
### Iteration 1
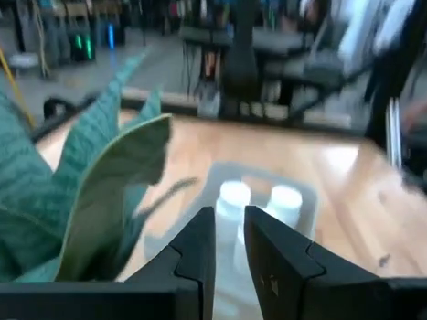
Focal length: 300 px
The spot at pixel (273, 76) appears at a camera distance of 43.4 inches.

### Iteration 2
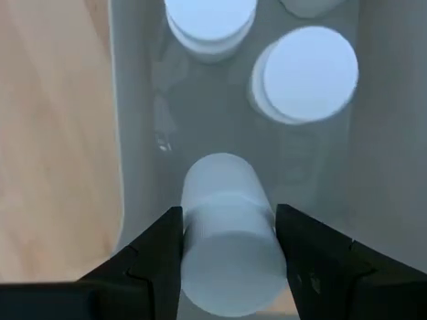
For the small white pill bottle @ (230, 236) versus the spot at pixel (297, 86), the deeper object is the spot at pixel (297, 86).

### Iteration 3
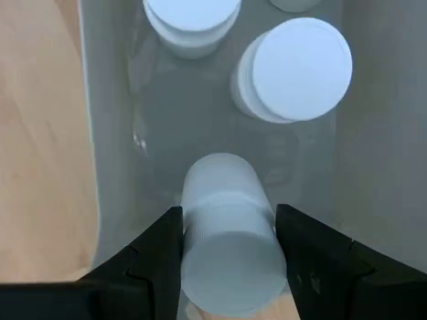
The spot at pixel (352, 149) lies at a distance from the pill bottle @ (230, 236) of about 4.5 inches.
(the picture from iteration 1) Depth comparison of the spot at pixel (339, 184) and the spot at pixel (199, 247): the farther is the spot at pixel (339, 184).

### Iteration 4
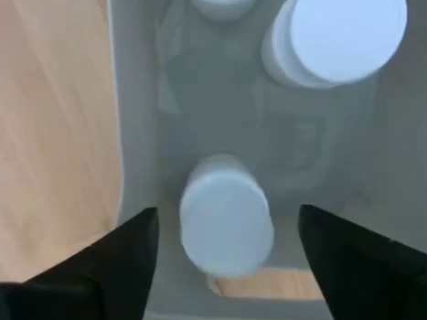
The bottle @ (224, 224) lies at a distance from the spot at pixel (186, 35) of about 4.5 inches.
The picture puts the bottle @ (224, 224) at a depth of 4.2 inches.
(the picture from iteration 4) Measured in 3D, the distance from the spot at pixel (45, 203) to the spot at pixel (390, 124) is 8.7 inches.
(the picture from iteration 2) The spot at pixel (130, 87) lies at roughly 7.6 inches from the camera.

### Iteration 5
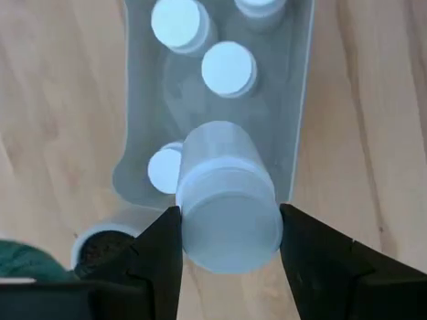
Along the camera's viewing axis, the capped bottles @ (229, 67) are 8.3 inches out.
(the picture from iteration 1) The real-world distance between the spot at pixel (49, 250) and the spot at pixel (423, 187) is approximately 24.3 inches.

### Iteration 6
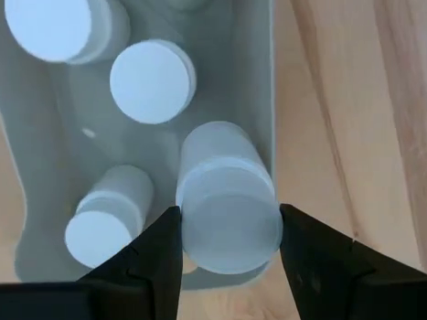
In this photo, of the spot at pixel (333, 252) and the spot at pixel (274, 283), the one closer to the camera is the spot at pixel (333, 252).
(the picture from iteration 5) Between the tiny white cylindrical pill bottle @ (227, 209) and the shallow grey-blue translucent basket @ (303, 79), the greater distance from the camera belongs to the shallow grey-blue translucent basket.
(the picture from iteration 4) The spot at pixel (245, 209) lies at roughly 4.2 inches from the camera.
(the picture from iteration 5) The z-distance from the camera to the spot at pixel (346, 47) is 10.2 inches.
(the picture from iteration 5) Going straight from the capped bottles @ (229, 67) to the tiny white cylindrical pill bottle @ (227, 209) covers 5.5 inches.
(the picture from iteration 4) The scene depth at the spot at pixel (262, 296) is 8.2 inches.
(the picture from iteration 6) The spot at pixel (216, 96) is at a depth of 8.1 inches.
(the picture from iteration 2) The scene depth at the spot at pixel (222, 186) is 4.4 inches.
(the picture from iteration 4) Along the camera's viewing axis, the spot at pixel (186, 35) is 6.6 inches out.
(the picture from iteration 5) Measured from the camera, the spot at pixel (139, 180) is 9.9 inches away.
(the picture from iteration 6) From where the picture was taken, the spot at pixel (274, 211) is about 3.9 inches away.
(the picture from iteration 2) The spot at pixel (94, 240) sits 8.3 inches from the camera.
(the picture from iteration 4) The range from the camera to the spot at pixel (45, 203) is 7.7 inches.
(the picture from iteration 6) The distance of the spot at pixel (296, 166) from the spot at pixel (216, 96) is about 3.2 inches.
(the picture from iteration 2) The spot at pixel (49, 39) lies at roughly 7.4 inches from the camera.
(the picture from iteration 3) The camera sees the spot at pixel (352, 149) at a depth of 6.8 inches.
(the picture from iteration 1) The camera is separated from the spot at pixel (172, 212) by 16.0 inches.
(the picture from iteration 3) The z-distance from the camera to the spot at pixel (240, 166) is 5.4 inches.
